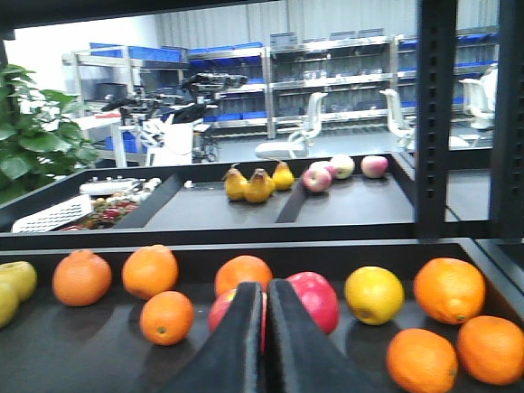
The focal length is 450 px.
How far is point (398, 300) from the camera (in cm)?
64.2
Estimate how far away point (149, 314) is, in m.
0.636
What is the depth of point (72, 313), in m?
0.771
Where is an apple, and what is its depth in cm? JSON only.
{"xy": [315, 293], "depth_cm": 60.1}
